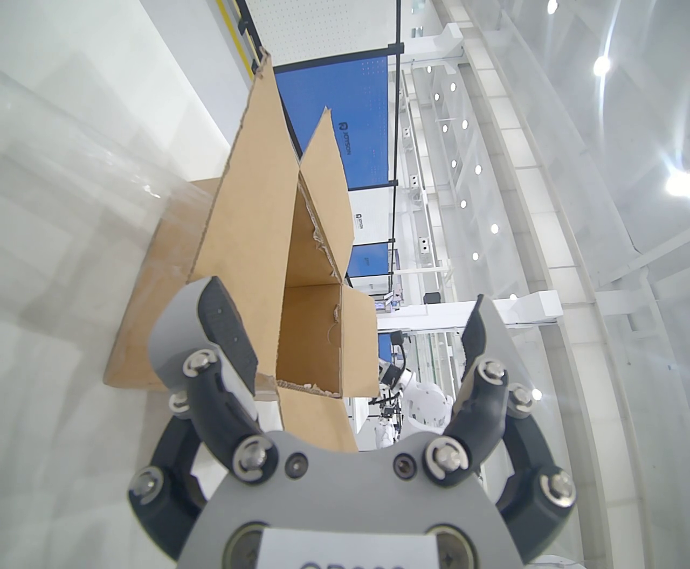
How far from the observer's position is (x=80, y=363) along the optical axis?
0.646 feet

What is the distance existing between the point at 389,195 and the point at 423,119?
682.4 cm

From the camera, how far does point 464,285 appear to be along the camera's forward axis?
7.266 meters

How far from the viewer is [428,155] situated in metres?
8.167

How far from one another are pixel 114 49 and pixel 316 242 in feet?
1.029

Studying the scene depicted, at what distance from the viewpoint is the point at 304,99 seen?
89.07 inches

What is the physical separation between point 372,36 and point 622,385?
6.777 metres

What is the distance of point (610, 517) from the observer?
390.2 centimetres

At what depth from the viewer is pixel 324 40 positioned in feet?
5.997

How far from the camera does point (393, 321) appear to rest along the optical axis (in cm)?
654.8

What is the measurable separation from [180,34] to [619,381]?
24.522 ft

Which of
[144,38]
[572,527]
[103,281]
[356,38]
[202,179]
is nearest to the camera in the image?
[103,281]

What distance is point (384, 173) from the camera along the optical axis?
3050 millimetres

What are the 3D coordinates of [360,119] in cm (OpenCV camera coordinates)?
(8.0, -158.6, 243.9)

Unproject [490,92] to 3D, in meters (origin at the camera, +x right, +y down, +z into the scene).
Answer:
(3.776, -5.270, 6.745)

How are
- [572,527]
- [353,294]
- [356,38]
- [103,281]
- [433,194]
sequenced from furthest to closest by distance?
[433,194]
[572,527]
[356,38]
[353,294]
[103,281]

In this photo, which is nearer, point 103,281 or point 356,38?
point 103,281

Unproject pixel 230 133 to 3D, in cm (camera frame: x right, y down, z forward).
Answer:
(-78.1, -96.7, 160.9)

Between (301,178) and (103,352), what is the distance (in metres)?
0.267

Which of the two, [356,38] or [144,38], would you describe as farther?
[356,38]

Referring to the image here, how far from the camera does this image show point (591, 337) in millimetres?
4927

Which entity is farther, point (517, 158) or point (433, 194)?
point (433, 194)

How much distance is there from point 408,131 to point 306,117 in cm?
637.2
